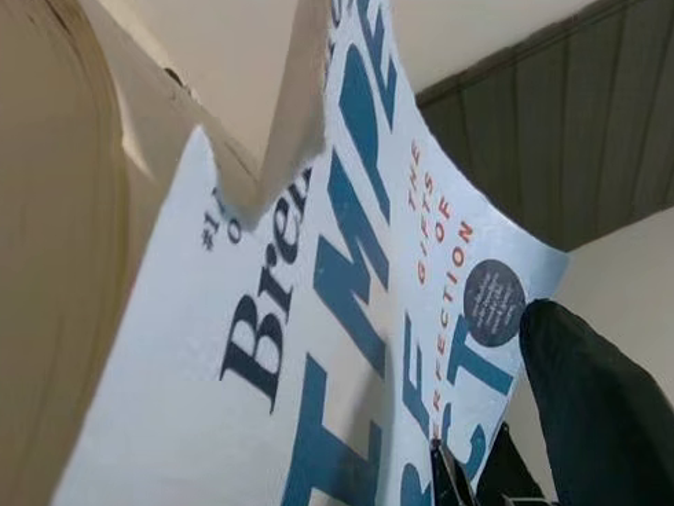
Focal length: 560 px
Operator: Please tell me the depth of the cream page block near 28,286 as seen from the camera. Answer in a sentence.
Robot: That's 2.5 inches.
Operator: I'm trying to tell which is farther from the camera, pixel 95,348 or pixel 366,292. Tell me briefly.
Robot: Pixel 366,292, by depth.
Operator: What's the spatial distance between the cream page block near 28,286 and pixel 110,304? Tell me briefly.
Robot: Roughly 0.4 inches.
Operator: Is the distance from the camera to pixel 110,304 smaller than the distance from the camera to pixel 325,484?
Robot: yes
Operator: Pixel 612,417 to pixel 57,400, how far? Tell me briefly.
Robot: About 2.6 inches, straight-line.
